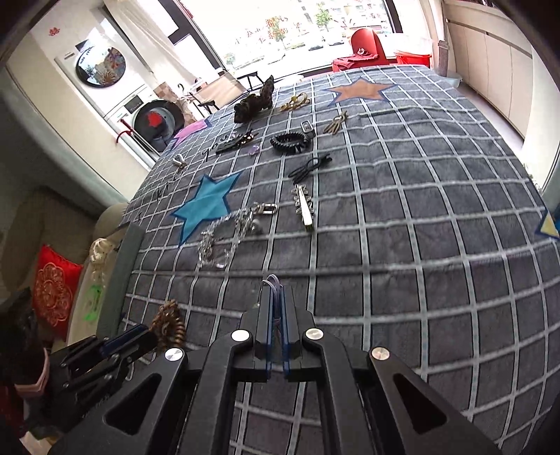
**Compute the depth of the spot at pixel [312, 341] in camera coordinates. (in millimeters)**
roughly 77 mm

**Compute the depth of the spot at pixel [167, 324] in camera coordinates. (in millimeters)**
roughly 186 mm

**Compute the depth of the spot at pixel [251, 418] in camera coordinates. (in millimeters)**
roughly 123 mm

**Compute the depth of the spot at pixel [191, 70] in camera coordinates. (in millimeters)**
roughly 1480 mm

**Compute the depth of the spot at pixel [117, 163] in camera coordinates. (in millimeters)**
roughly 955 mm

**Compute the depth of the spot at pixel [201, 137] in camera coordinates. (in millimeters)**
roughly 465 mm

